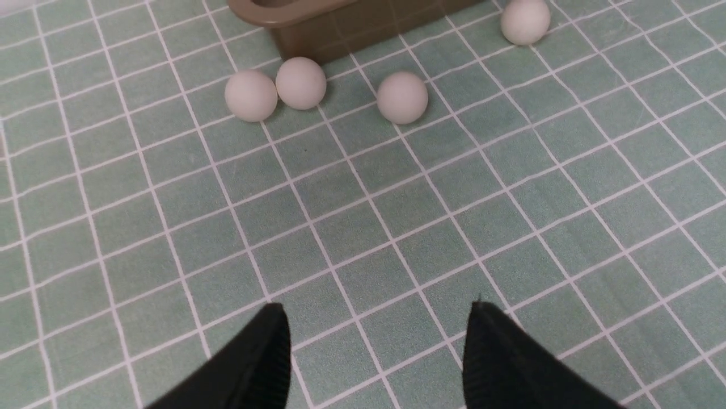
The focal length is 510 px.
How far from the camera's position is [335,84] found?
432 millimetres

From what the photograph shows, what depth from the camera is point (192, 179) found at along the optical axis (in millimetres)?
392

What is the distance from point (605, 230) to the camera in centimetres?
36.9

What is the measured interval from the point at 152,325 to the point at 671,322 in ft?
1.125

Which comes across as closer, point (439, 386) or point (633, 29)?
point (439, 386)

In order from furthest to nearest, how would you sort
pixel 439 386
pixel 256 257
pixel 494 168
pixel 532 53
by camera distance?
pixel 532 53
pixel 494 168
pixel 256 257
pixel 439 386

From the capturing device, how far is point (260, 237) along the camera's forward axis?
0.370 meters

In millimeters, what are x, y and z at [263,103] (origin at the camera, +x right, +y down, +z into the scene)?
(-78, -83, 394)

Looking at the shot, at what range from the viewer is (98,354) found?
33.3 cm

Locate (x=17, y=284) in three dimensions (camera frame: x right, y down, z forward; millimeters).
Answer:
(-240, 50, 356)

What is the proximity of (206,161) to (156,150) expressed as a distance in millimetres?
42

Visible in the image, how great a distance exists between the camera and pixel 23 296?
352mm

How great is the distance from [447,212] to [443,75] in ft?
0.426

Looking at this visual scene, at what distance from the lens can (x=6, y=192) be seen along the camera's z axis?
0.389 meters

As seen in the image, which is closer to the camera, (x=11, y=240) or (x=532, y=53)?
(x=11, y=240)

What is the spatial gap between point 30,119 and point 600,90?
18.43 inches

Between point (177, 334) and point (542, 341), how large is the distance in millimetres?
239

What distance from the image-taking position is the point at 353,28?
1.340 feet

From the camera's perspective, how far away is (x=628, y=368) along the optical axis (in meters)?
0.326

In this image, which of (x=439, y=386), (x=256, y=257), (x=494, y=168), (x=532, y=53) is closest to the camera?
(x=439, y=386)

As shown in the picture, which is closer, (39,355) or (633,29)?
(39,355)

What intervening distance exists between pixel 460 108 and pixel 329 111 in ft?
0.353

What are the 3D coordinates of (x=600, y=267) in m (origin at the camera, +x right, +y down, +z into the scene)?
(0.163, 0.039, 0.356)
